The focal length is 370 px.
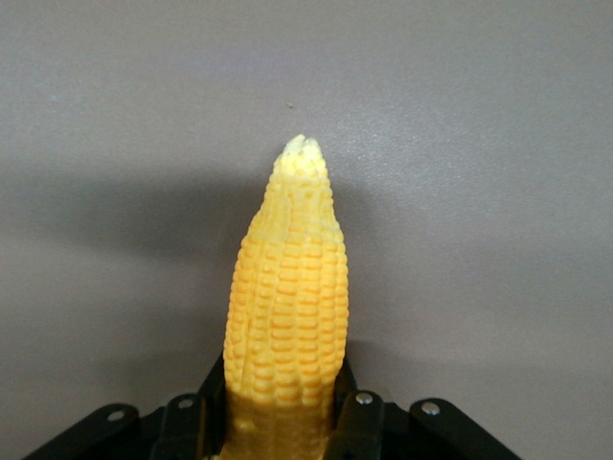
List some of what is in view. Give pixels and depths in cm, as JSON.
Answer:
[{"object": "corn", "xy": [285, 327], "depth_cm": 11.8}]

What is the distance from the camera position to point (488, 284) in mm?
150

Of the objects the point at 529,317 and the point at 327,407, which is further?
the point at 529,317

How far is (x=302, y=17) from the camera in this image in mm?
137

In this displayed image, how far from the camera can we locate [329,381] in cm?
12.4

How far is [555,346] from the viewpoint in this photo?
15.4 cm

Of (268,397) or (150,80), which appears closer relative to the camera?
(268,397)

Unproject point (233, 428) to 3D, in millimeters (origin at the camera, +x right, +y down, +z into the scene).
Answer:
(-25, 65, 122)

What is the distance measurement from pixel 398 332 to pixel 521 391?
6.0cm

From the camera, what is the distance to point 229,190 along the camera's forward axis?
14.5 centimetres

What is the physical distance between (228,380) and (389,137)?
106mm

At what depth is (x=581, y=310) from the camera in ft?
0.498

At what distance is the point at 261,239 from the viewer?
4.87 inches

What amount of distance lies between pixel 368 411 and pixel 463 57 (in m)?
0.129

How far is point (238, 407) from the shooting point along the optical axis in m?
0.120

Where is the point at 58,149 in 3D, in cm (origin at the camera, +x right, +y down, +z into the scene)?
(-9.7, -3.2, 14.3)

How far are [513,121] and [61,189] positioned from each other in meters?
0.179

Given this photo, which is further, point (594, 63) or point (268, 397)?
point (594, 63)
